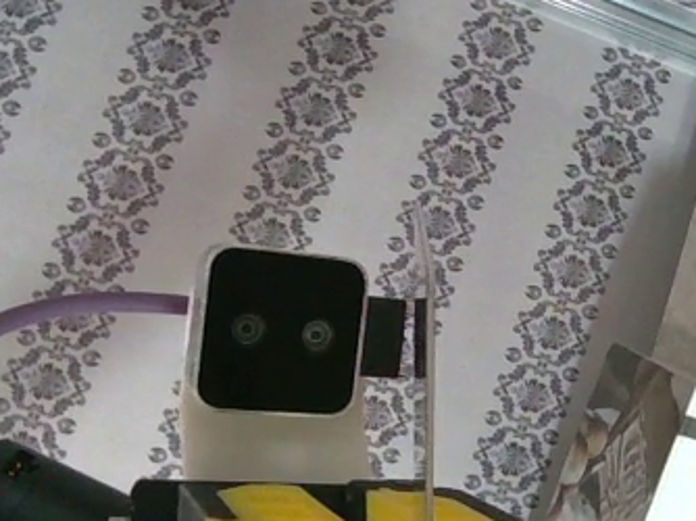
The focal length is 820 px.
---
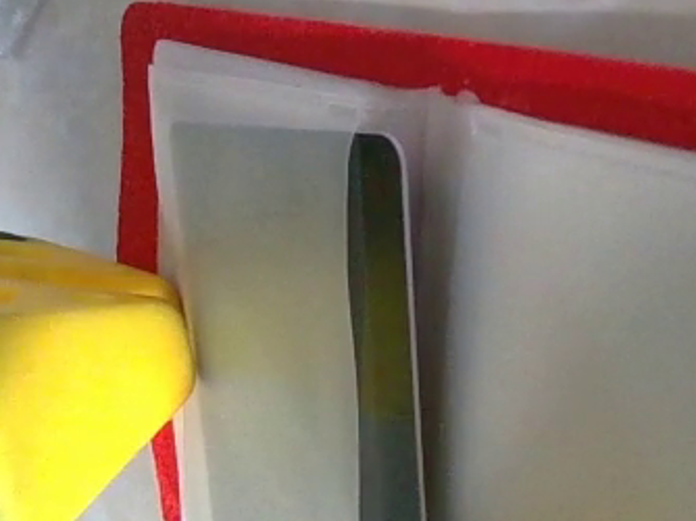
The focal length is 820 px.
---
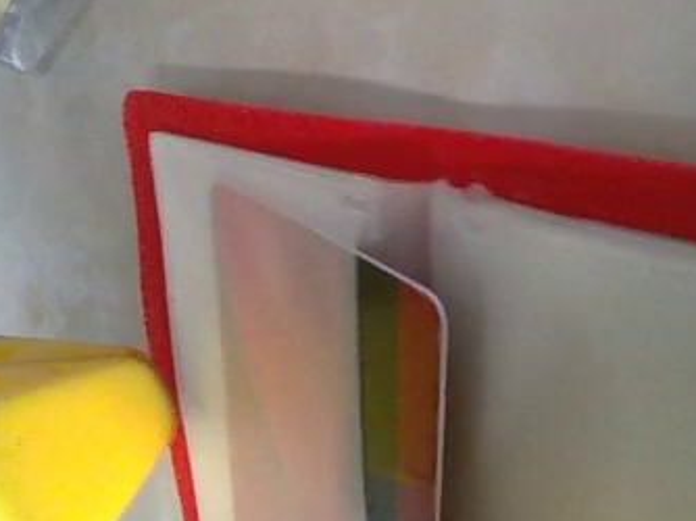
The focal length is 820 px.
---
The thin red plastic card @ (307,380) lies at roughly 10.5 centimetres from the camera.
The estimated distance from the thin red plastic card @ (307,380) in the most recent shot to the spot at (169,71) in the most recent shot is 6.2 centimetres.
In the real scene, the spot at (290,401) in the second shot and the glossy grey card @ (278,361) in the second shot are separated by 0.6 centimetres, point to point.
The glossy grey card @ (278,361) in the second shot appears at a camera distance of 12.4 centimetres.
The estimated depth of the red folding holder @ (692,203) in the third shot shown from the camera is 6.6 centimetres.
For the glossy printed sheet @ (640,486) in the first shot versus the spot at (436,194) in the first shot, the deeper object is the spot at (436,194) in the first shot.
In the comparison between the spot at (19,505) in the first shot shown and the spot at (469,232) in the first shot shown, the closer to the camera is the spot at (19,505) in the first shot shown.
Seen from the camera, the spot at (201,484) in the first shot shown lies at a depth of 18.5 centimetres.
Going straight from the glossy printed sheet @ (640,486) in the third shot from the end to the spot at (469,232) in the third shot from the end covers 29.8 centimetres.
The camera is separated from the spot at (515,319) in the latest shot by 7.8 centimetres.
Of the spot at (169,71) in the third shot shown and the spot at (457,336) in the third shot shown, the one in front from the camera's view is the spot at (457,336) in the third shot shown.
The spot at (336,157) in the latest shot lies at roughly 10.1 centimetres from the camera.
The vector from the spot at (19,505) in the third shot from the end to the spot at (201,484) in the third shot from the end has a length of 9.4 centimetres.
